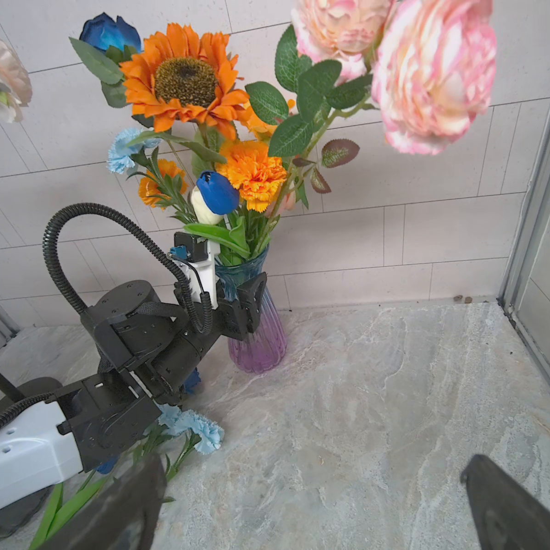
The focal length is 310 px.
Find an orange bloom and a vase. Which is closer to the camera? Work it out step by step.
Orange bloom: at (160, 96), depth ≈ 25.3 cm
Vase: at (258, 352), depth ≈ 53.1 cm
Comparison: 25.3 < 53.1
Answer: orange bloom
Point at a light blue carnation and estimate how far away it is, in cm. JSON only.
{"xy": [120, 151], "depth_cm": 31.1}
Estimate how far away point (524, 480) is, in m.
0.373
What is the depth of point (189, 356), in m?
0.329
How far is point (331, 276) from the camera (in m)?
0.651
